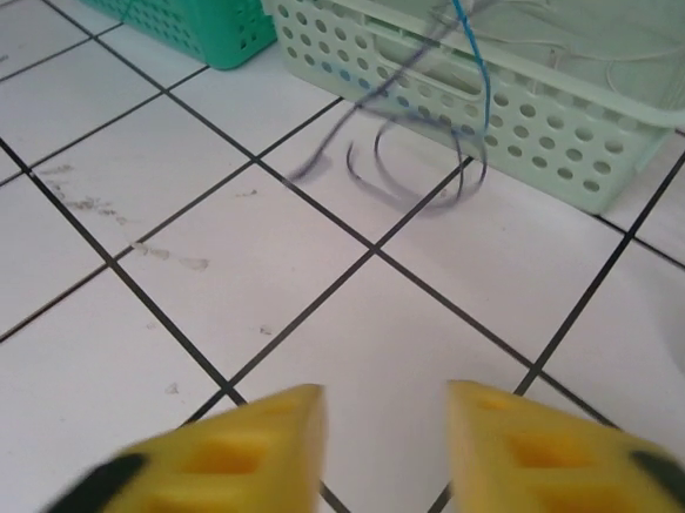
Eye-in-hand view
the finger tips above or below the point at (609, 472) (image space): above
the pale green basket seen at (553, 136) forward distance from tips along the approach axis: 0.166 m
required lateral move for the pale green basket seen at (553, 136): right
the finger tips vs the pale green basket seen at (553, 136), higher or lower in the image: lower
